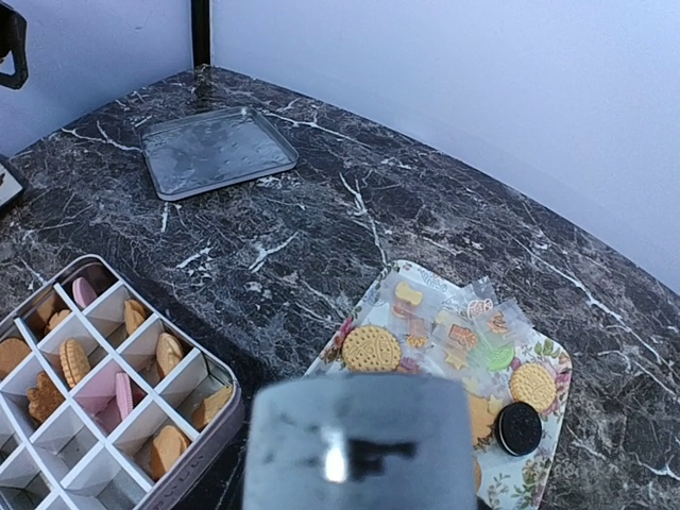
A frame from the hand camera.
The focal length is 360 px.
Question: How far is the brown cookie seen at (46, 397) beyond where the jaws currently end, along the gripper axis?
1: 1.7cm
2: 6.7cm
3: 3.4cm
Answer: 2

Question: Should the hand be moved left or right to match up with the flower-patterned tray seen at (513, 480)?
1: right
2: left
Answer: 1

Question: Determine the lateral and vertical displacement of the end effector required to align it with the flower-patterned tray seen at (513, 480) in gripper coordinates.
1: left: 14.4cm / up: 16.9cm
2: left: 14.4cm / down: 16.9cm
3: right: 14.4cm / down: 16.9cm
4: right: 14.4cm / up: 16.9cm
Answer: 3

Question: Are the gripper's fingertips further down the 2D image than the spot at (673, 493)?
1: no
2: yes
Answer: 1

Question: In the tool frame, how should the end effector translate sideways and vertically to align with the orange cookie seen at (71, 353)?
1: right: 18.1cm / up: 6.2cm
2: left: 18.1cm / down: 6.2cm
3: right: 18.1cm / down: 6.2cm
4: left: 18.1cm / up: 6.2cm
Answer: 2

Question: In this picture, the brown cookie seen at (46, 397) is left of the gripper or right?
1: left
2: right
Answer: 1

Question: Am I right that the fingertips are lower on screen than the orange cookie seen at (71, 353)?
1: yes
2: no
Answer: 1

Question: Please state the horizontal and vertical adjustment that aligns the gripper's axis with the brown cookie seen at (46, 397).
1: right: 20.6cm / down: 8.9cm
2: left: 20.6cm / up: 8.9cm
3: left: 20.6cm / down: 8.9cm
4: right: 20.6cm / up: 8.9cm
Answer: 3

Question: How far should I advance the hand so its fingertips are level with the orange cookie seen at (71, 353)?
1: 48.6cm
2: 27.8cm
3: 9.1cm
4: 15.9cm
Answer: 3

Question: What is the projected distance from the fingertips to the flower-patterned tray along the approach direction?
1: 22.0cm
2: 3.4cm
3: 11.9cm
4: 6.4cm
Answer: 4

